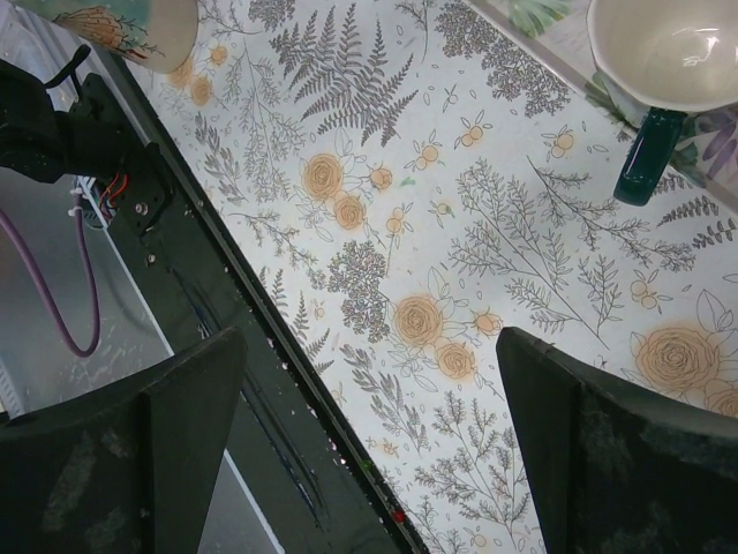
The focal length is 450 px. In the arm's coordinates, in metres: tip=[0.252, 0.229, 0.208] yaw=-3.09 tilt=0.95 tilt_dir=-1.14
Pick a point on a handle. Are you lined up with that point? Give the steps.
Handle: at (649, 155)
Spot straight below the gripper: (499, 305)
Gap right in the picture ~ 0.086 m
Gap up in the picture ~ 0.072 m
Picture right, in the arm's axes = (cos(yaw), sin(yaw)) = (cos(-3.09), sin(-3.09)) = (-0.999, -0.052)
Picture up, in the arm's axes = (-sin(yaw), cos(yaw)) = (0.052, -0.999)
Move = gap right * picture right + gap up * picture up = 0.086 * (-0.999, -0.052) + 0.072 * (0.052, -0.999) = (-0.082, -0.076) m
Target = tip + move = (0.252, 0.229) + (-0.082, -0.076) = (0.170, 0.153) m
Distance to move = sqrt((-0.082)**2 + (-0.076)**2) = 0.112 m
Lined up (within 0.02 m)? 0.112 >= 0.02, so no
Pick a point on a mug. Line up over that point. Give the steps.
Mug: at (664, 52)
Spot straight below the gripper: (499, 305)
Gap right in the picture ~ 0.100 m
Gap up in the picture ~ 0.151 m
Picture right, in the arm's axes = (cos(yaw), sin(yaw)) = (cos(-3.09), sin(-3.09)) = (-0.999, -0.052)
Picture up, in the arm's axes = (-sin(yaw), cos(yaw)) = (0.052, -0.999)
Move = gap right * picture right + gap up * picture up = 0.100 * (-0.999, -0.052) + 0.151 * (0.052, -0.999) = (-0.092, -0.156) m
Target = tip + move = (0.252, 0.229) + (-0.092, -0.156) = (0.160, 0.073) m
Distance to move = sqrt((-0.092)**2 + (-0.156)**2) = 0.181 m
Lined up before the move (within 0.02 m)? 0.181 >= 0.02, so no
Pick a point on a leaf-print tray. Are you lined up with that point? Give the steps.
Leaf-print tray: at (547, 28)
Spot straight below the gripper: (499, 305)
Gap right in the picture ~ 0.035 m
Gap up in the picture ~ 0.182 m
Picture right, in the arm's axes = (cos(yaw), sin(yaw)) = (cos(-3.09), sin(-3.09)) = (-0.999, -0.052)
Picture up, in the arm's axes = (-sin(yaw), cos(yaw)) = (0.052, -0.999)
Move = gap right * picture right + gap up * picture up = 0.035 * (-0.999, -0.052) + 0.182 * (0.052, -0.999) = (-0.026, -0.184) m
Target = tip + move = (0.252, 0.229) + (-0.026, -0.184) = (0.226, 0.045) m
Distance to move = sqrt((-0.026)**2 + (-0.184)**2) = 0.186 m
Lined up (within 0.02 m)? 0.186 >= 0.02, so no
